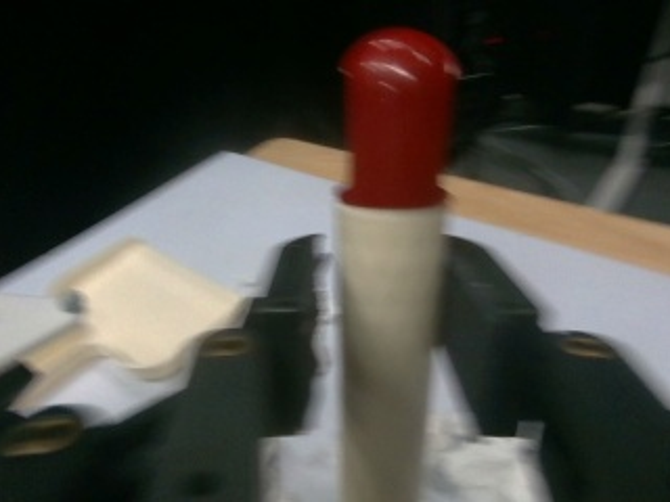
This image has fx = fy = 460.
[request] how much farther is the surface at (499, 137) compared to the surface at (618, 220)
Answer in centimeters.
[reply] 145.7 cm
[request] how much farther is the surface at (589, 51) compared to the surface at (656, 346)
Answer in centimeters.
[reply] 111.8 cm
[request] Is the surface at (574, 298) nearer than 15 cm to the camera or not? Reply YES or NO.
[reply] NO
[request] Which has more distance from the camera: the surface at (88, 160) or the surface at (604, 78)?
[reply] The surface at (604, 78)
